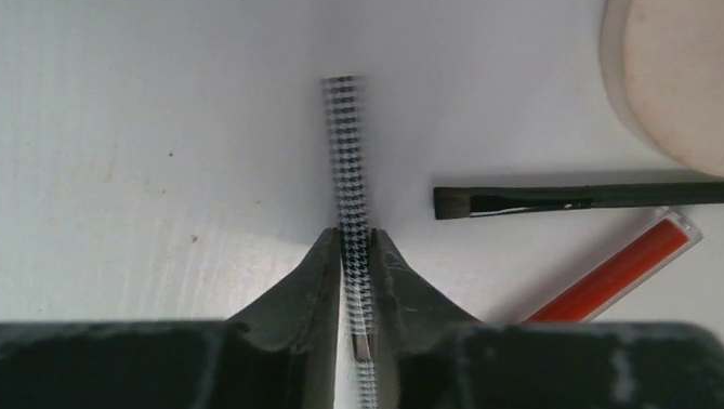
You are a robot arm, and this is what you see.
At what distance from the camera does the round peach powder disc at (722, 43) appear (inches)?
4.9 in.

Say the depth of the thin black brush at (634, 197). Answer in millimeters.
147 mm.

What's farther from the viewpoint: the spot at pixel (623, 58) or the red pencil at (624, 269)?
The red pencil at (624, 269).

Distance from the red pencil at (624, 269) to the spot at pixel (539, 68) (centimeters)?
7.1 cm.

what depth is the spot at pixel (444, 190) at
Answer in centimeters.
14.6 cm.

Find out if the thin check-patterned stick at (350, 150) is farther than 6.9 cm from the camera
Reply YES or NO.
YES.

